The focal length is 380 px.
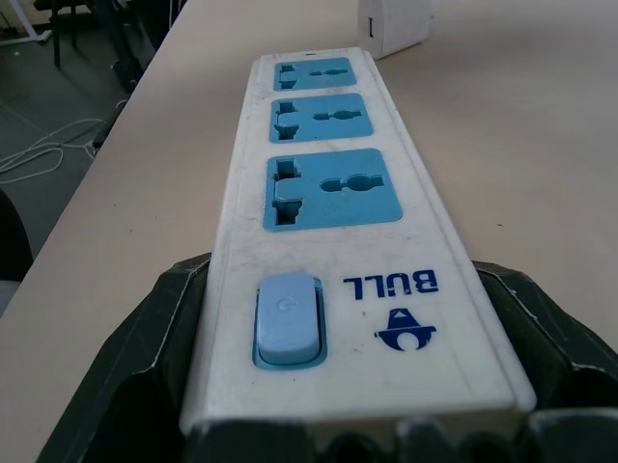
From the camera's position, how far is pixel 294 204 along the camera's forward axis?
9.4 cm

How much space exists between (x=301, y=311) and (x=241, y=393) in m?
0.02

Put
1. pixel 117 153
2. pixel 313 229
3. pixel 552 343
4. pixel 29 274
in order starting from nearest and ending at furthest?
pixel 552 343
pixel 313 229
pixel 29 274
pixel 117 153

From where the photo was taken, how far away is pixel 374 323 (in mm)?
67

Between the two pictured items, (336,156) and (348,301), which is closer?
(348,301)

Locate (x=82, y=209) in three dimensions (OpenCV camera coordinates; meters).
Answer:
(-0.095, -0.009, 0.163)

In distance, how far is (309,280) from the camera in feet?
0.23

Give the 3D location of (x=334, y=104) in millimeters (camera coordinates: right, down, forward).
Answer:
(10, -43, 129)

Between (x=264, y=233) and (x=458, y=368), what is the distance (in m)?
0.05

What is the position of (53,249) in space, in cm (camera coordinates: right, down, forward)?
(-9.7, 0.7, 14.6)

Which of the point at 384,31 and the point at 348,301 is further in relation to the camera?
the point at 384,31

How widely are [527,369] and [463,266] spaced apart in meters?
0.02

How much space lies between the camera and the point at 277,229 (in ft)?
0.28

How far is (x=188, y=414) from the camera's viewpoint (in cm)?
6.1

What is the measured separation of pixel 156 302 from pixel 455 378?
0.173ft

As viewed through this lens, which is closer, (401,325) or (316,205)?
(401,325)

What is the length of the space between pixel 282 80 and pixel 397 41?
13.1cm

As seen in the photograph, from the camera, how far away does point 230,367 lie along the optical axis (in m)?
0.06

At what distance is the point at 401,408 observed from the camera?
0.191 feet

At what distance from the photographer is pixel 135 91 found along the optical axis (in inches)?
9.84

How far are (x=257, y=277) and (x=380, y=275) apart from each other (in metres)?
0.02

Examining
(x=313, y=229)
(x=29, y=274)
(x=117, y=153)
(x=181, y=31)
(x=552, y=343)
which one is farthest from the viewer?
(x=181, y=31)

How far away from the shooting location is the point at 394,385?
2.36 inches
